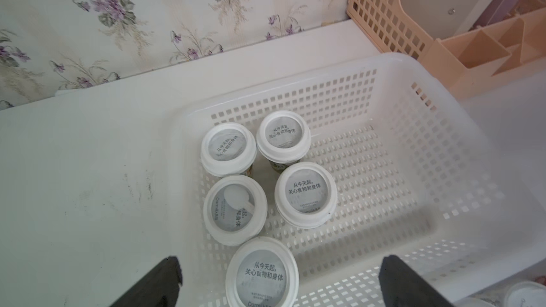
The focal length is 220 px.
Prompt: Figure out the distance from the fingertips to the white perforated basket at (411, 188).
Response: 0.301 m

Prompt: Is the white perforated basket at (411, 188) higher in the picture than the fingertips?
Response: yes

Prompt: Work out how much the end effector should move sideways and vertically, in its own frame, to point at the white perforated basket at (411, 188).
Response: 0.195 m right, then 0.114 m down

